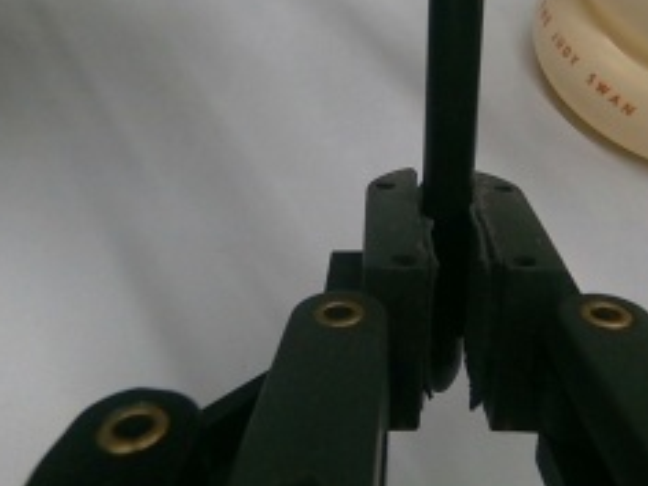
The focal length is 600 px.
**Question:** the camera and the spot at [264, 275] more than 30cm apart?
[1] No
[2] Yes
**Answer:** [1] No

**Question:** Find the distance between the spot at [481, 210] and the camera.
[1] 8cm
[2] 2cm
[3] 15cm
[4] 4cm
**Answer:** [1] 8cm

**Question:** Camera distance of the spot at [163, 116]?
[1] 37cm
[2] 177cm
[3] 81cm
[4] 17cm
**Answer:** [4] 17cm

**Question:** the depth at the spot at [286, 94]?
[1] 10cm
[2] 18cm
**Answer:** [2] 18cm

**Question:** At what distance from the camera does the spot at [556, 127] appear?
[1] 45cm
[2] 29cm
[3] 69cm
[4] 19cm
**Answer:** [4] 19cm

